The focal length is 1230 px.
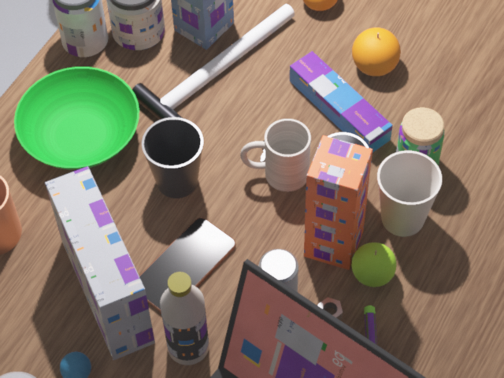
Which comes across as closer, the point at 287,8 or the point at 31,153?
the point at 31,153

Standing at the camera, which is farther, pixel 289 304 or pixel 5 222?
pixel 5 222

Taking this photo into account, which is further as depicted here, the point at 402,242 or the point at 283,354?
the point at 402,242

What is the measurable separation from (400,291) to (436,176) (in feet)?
0.572

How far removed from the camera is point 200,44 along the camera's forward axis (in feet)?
6.624

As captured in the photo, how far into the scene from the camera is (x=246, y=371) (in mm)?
1663

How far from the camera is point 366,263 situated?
1.736 meters

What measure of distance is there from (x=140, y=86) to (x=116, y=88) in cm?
4.0

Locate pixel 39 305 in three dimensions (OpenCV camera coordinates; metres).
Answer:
(-0.305, 0.167, 1.770)

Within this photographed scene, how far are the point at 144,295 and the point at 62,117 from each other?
0.446 metres

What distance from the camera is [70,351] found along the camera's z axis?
173.0cm

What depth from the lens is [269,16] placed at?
2.025m

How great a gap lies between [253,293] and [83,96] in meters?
0.544

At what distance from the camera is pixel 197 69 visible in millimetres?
1998

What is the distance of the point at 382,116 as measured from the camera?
6.203ft

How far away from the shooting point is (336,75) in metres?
1.935

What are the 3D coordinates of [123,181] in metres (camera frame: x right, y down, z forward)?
(-0.197, -0.011, 1.883)
